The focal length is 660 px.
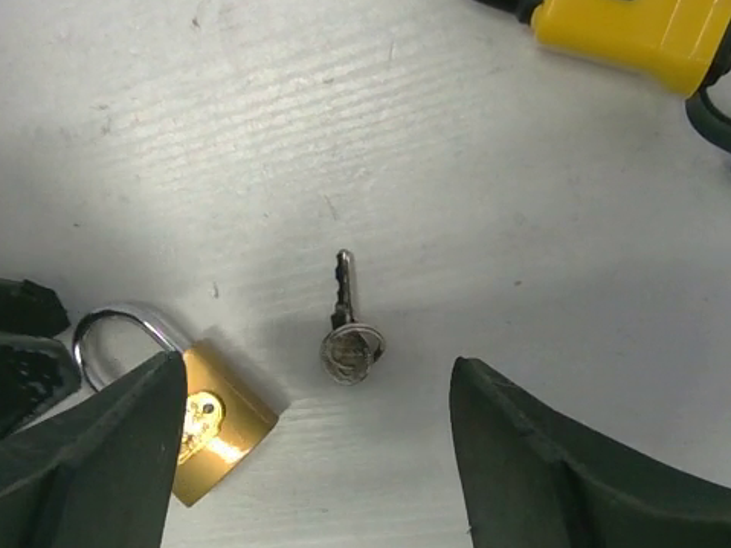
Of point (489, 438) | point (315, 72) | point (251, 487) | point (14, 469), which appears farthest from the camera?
point (251, 487)

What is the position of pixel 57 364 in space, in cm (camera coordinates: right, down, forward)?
(-7.0, 2.0, 14.6)

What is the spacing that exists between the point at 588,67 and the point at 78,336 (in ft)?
0.492

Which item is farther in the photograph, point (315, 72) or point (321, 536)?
point (321, 536)

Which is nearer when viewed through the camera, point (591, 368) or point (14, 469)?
point (14, 469)

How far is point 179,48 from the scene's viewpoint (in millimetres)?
167

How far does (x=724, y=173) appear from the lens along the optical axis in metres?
0.158

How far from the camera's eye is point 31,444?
0.088m

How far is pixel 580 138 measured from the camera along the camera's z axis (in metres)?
0.160

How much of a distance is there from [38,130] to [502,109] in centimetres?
12.2

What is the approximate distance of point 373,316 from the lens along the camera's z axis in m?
0.174

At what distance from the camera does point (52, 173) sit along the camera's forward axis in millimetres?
177

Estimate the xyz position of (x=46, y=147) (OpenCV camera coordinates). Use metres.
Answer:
(-0.087, -0.034, 0.176)

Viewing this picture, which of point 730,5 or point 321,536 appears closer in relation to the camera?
point 730,5

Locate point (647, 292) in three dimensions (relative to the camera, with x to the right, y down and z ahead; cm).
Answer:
(6.8, 0.5, 16.4)

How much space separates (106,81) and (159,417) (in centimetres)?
9.5

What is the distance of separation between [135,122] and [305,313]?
67 millimetres

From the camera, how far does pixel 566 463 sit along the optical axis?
0.087 m

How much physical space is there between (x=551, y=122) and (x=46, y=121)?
0.131 m

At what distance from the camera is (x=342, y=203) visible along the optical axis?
0.169 meters

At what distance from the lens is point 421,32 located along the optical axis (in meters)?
0.160

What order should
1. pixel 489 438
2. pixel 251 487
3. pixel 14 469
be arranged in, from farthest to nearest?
1. pixel 251 487
2. pixel 489 438
3. pixel 14 469

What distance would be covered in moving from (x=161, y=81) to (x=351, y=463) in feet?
0.373
